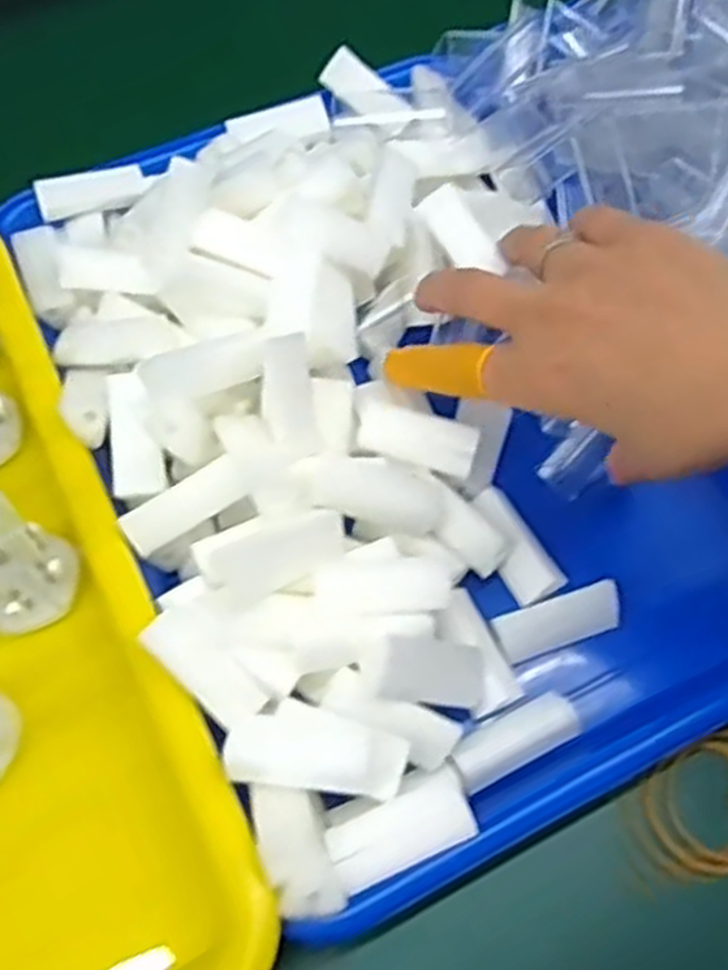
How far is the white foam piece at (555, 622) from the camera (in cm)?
35.9
